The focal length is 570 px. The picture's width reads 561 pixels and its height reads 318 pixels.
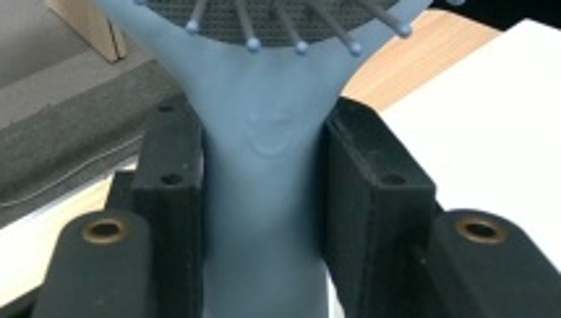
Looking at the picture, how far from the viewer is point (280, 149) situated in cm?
9.3

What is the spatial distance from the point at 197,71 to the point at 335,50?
2.2cm

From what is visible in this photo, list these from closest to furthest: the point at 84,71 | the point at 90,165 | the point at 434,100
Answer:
the point at 434,100, the point at 90,165, the point at 84,71

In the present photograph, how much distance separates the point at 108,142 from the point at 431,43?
1168 mm

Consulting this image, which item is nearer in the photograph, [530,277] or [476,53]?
[530,277]

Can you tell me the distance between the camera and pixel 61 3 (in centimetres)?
196.3

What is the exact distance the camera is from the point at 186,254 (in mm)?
79

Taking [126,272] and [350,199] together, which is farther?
[350,199]

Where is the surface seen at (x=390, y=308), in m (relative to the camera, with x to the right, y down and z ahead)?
(0.015, 0.021, 0.086)

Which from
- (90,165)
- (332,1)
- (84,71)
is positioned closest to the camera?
(332,1)

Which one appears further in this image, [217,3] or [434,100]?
[434,100]

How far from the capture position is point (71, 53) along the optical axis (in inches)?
73.10

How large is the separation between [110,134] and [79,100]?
0.218 m

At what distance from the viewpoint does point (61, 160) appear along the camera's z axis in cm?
146.7

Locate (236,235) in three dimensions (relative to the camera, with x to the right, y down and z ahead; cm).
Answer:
(-0.8, 1.3, 9.6)

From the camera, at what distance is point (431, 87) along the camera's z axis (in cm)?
44.8

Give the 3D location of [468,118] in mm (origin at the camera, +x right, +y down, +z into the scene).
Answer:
(132, -30, 420)

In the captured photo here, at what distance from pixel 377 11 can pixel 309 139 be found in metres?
0.024

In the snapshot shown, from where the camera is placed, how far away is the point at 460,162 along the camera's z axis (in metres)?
0.389

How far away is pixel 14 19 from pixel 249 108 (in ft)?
7.504

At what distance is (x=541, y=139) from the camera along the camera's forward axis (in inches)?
15.78

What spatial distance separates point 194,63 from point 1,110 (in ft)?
5.797

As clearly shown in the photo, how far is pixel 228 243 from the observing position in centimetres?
9.7
